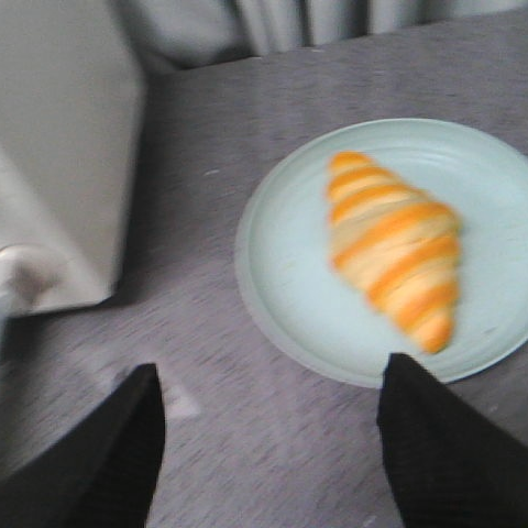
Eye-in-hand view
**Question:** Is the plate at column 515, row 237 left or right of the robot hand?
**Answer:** right

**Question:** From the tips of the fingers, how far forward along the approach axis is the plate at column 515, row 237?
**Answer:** 23.4 centimetres

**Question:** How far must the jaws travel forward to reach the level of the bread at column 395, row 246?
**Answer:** 20.5 centimetres

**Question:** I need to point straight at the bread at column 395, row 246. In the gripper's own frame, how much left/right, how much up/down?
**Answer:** right by 7.6 centimetres, down by 4.0 centimetres

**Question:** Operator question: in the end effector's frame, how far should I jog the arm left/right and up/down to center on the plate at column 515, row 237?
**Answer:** right by 16.1 centimetres, down by 4.4 centimetres

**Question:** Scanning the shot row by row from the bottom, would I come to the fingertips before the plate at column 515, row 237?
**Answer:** yes

